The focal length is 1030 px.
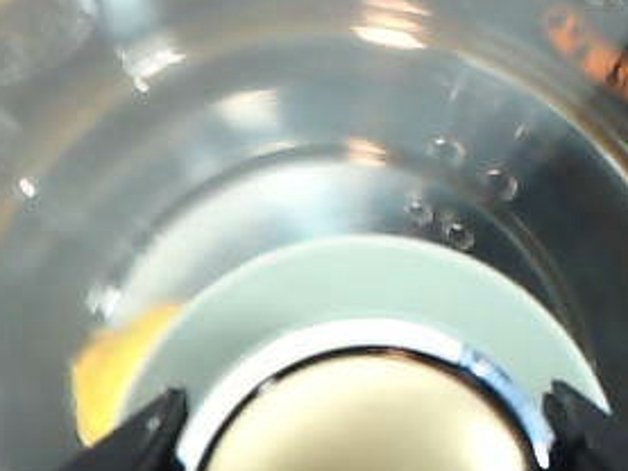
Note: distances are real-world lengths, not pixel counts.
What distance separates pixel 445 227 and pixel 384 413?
5.75 inches

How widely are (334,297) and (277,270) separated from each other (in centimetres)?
1.0

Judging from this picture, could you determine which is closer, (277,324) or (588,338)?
(277,324)

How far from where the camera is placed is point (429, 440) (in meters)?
0.107

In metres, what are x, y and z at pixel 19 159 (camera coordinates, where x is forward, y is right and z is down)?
(0.214, -0.060, -0.016)

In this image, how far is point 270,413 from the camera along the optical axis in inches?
4.23

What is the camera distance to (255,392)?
0.108 meters

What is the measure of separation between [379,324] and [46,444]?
0.156 metres

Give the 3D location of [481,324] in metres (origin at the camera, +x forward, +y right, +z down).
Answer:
(0.121, 0.020, 0.011)

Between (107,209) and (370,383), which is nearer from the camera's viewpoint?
(370,383)

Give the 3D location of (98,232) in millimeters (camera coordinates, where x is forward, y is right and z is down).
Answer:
(234, -48, -1)

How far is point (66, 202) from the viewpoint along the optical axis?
22.6 cm

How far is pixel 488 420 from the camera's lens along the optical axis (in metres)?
0.107

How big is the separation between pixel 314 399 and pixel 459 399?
15mm

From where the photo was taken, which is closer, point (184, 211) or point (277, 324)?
point (277, 324)

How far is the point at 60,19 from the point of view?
7.86 inches

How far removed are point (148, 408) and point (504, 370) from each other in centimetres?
4.3

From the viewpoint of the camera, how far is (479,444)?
0.107 m

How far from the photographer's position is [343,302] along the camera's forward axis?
117mm

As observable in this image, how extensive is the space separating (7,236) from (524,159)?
11.5 cm

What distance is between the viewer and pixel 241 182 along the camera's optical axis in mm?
241

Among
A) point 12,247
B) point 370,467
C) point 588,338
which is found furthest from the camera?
point 588,338

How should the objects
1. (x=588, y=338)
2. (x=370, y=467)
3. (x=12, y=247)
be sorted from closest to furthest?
(x=370, y=467) < (x=12, y=247) < (x=588, y=338)
